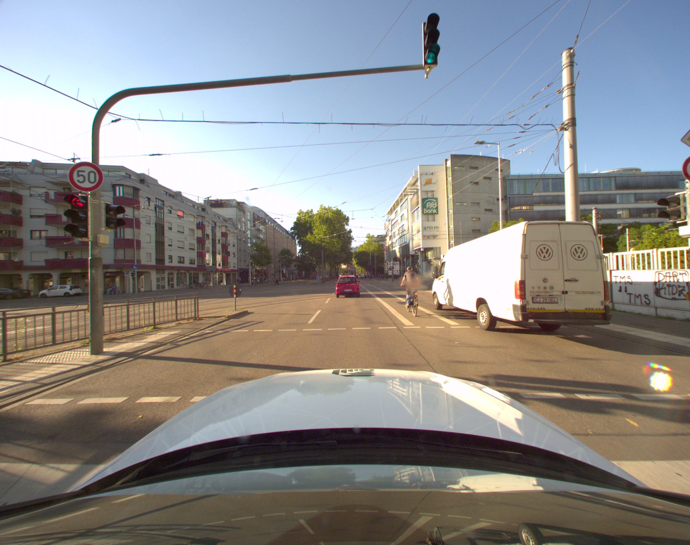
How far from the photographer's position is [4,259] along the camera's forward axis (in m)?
33.1

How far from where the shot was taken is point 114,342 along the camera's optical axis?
6.12 meters

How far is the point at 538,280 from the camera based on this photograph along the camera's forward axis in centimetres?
525

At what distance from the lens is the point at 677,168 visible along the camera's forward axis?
5.23 m

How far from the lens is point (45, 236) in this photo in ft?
111

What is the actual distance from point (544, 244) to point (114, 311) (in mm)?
18286

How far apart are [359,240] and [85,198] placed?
83.7ft

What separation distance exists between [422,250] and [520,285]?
62906mm

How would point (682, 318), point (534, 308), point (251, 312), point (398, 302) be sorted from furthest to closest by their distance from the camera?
point (398, 302) → point (251, 312) → point (682, 318) → point (534, 308)

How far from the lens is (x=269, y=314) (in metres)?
9.74

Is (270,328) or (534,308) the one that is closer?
(534,308)

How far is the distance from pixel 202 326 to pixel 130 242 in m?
37.3

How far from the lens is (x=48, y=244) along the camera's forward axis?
105 feet

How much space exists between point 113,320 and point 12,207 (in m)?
40.5

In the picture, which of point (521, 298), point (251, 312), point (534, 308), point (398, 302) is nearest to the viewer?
point (534, 308)

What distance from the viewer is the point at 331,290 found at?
983 inches

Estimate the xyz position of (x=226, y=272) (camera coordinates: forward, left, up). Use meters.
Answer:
(63.22, 30.27, -0.43)

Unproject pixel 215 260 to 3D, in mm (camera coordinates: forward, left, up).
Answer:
(59452, 30904, 2493)

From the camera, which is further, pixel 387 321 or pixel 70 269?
pixel 70 269

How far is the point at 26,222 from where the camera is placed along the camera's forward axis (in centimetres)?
3320

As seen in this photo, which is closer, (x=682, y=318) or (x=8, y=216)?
(x=682, y=318)

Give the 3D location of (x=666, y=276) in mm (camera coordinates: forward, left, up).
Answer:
(7272, -8921, -145)

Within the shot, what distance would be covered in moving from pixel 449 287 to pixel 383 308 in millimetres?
2803
